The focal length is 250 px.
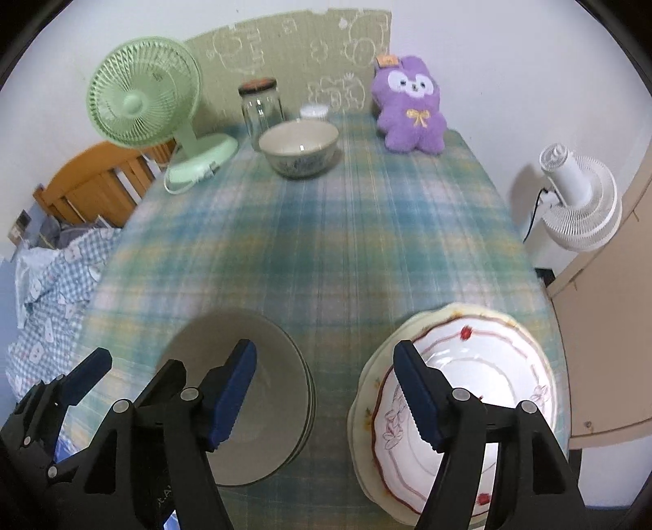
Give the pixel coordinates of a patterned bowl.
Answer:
[299, 148]

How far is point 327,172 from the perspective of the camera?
0.39 metres

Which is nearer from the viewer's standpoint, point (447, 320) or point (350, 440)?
point (350, 440)

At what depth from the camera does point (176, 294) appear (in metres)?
0.29

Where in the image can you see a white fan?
[578,200]

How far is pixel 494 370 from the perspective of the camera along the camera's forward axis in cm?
18.5

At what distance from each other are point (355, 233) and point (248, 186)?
8.01 inches

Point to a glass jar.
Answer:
(261,108)

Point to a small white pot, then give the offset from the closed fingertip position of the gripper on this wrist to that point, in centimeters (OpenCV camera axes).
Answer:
(313, 111), offset (-2.0, -34.0, 25.1)

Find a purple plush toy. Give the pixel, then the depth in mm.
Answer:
(412, 106), 350 mm

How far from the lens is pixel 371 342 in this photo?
0.24 m

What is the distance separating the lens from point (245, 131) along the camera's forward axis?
50.0 cm

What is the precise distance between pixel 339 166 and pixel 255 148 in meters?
0.19

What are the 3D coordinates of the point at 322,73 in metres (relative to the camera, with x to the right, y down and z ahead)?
(-0.003, -0.438, 0.403)

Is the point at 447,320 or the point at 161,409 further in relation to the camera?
the point at 447,320

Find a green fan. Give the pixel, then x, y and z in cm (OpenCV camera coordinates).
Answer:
[142,106], at (-27.5, -26.1, 23.5)

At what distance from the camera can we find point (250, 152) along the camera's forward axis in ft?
1.48

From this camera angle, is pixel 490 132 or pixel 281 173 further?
pixel 490 132

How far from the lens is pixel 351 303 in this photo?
267mm

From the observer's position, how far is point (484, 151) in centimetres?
51.3

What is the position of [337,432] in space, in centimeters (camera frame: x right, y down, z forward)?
(1.2, 14.0, 20.0)

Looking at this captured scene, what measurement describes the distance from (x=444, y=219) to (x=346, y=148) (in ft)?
0.76

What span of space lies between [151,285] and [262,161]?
11.52 inches
